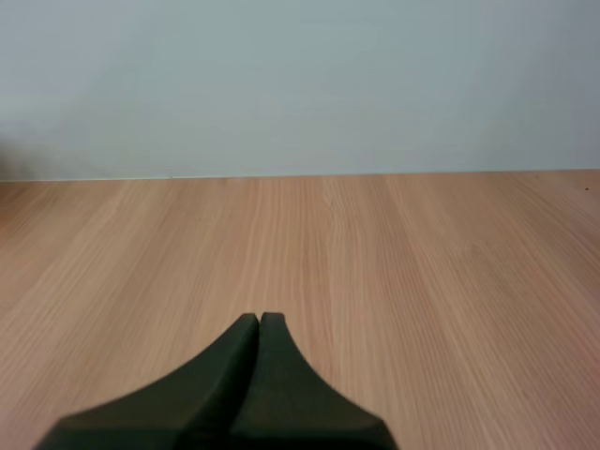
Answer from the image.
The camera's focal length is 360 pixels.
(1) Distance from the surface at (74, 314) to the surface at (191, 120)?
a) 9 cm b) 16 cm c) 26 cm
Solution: c) 26 cm
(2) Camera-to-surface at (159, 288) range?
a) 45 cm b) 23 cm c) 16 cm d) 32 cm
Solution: d) 32 cm
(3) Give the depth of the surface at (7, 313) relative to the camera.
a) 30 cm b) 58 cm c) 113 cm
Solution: a) 30 cm
